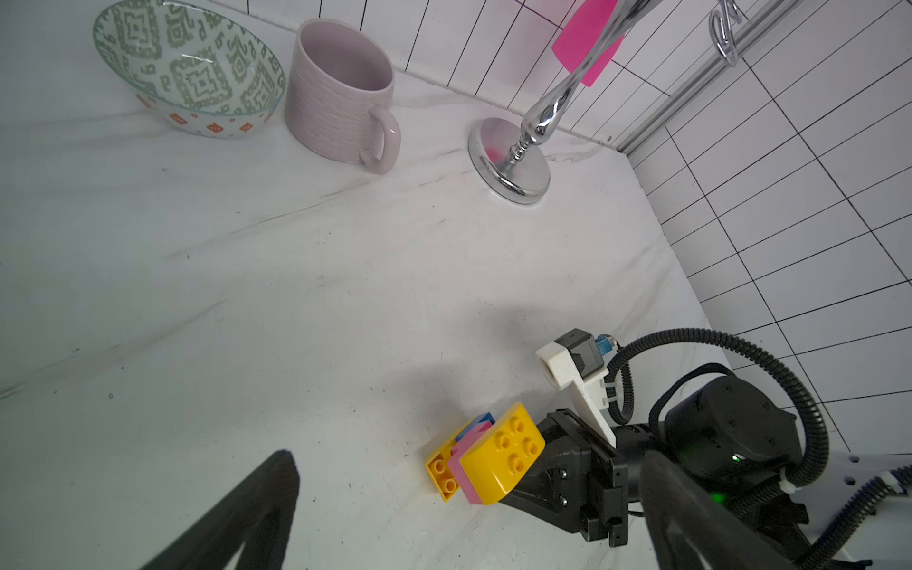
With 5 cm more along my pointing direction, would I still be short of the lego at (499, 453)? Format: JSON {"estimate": true}
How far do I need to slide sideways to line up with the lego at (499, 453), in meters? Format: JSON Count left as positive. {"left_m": -0.018}
